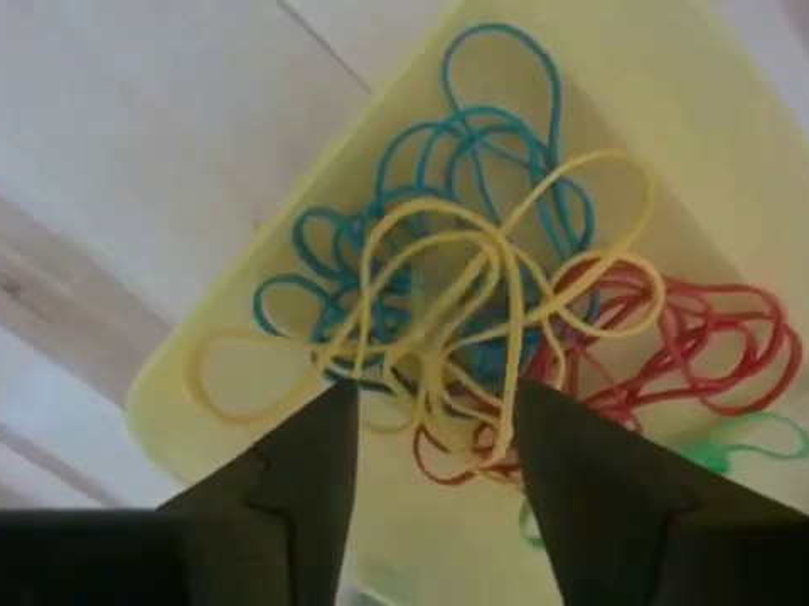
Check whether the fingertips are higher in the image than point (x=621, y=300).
No.
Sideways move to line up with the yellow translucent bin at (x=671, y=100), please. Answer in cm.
6.6 cm right, more or less.
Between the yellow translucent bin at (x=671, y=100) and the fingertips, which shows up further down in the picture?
In the picture, the fingertips appear further down.
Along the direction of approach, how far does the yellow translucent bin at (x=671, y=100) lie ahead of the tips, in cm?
Roughly 6.1 cm ahead of the tips.
